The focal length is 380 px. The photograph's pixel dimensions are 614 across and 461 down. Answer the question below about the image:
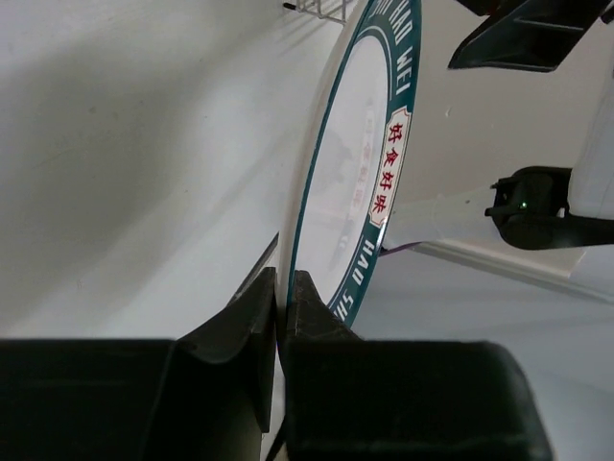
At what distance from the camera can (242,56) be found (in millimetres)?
374

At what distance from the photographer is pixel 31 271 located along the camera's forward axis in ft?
0.751

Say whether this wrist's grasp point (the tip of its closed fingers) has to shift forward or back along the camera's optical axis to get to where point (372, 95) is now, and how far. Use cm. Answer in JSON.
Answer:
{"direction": "forward", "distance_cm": 4.2}

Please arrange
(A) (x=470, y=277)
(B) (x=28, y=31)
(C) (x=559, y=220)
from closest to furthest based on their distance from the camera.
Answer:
(B) (x=28, y=31) → (C) (x=559, y=220) → (A) (x=470, y=277)

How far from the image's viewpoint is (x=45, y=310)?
0.246 m

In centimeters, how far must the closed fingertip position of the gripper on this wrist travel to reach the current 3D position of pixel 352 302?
9.0

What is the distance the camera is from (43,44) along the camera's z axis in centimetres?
20.1

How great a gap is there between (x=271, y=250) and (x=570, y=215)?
39.0 centimetres

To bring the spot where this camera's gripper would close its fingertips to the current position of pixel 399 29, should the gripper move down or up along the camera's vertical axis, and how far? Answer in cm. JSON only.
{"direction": "up", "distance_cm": 10.7}

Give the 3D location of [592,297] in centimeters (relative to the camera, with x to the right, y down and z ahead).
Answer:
(70.8, 15.2, 90.1)

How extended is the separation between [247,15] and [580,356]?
139.8 centimetres

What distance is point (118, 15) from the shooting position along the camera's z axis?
0.777ft

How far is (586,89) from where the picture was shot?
666mm

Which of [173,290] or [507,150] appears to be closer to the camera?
[173,290]

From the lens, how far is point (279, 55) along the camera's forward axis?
0.442m

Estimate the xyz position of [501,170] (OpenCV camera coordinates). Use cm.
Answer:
(44.8, -14.2, 83.1)

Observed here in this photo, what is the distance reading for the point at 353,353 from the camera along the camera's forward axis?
0.033 metres

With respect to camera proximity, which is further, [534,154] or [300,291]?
[534,154]

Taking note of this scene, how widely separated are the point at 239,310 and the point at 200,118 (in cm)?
28.0

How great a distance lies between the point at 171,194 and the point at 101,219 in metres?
0.074

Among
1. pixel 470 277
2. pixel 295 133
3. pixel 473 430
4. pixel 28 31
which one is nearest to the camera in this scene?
pixel 473 430

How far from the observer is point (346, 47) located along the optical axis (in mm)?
116

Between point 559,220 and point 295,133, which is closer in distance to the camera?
point 559,220

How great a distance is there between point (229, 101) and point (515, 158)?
2.239 feet

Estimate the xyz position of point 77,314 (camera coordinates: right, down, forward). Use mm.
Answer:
(-161, 58, 271)

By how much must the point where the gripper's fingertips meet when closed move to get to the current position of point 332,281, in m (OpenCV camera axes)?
(0.024, 0.011, 0.068)

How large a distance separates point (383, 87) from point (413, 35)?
0.028m
